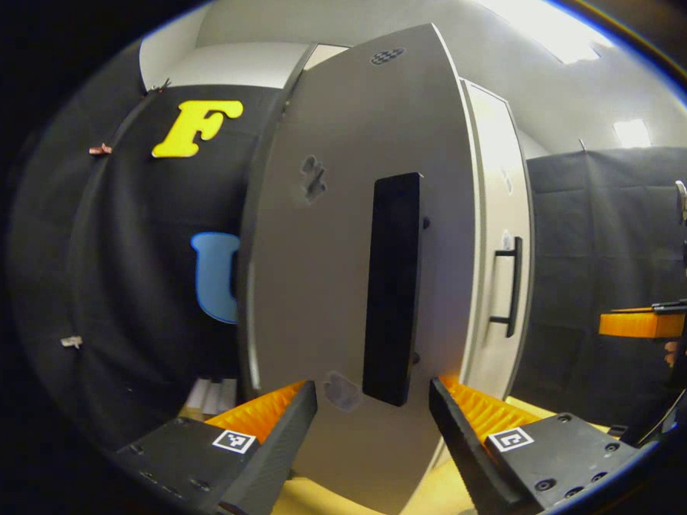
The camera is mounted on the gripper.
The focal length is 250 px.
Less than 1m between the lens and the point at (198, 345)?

yes

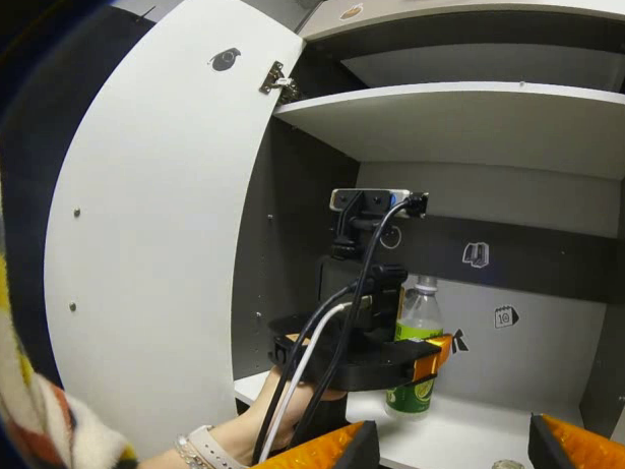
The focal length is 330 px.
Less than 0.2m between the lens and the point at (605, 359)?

no

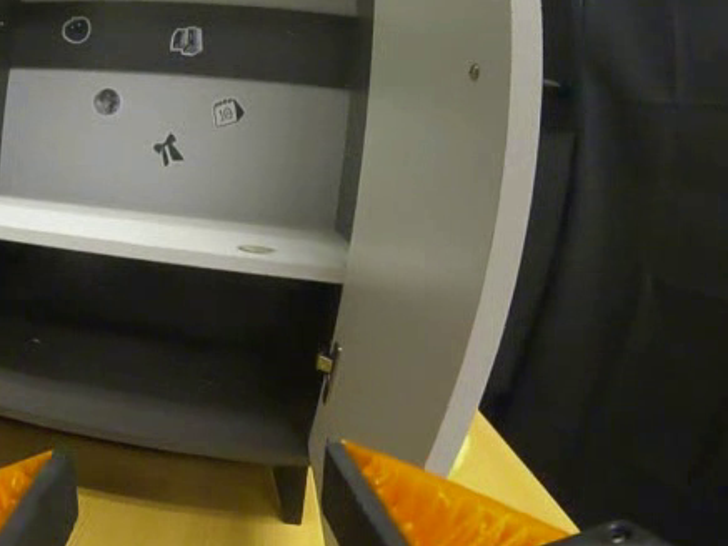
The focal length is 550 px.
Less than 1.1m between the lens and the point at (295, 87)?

yes

